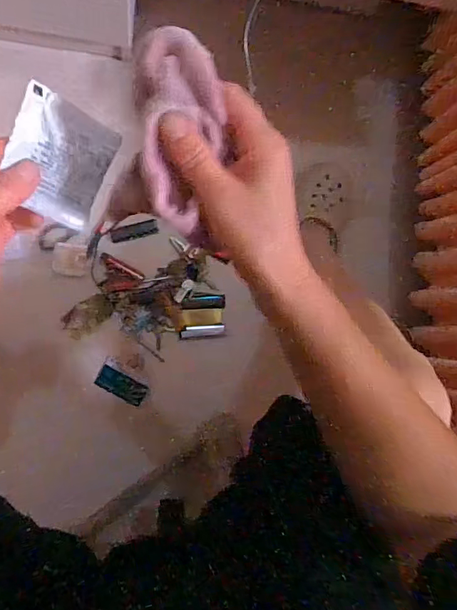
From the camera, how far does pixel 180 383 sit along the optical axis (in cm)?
79.1

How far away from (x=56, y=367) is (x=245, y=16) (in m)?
0.60

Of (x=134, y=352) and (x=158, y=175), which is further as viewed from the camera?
(x=134, y=352)

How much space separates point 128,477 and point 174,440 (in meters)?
0.10

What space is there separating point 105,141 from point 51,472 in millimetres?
603

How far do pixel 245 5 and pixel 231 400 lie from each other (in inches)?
23.33

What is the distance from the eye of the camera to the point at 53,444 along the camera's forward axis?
29.05 inches

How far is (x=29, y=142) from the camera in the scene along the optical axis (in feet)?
0.93

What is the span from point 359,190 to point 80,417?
24.57 inches

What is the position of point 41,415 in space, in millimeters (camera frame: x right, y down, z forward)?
(-304, 179, 737)

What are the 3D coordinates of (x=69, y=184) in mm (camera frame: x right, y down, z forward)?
(-106, -81, 301)

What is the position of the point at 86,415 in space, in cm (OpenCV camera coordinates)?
(-23.6, 18.3, 75.7)

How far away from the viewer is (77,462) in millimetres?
743

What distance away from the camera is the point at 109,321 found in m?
0.77

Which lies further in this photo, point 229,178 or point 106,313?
point 106,313

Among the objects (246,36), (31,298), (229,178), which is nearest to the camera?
(229,178)

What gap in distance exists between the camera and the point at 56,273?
0.74 meters

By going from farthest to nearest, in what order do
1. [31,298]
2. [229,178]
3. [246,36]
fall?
[31,298], [246,36], [229,178]

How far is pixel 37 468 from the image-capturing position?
72.5 cm

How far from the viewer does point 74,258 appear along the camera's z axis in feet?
2.44

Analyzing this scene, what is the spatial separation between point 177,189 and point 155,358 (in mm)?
546

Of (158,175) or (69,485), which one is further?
(69,485)

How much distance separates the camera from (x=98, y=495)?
738 mm
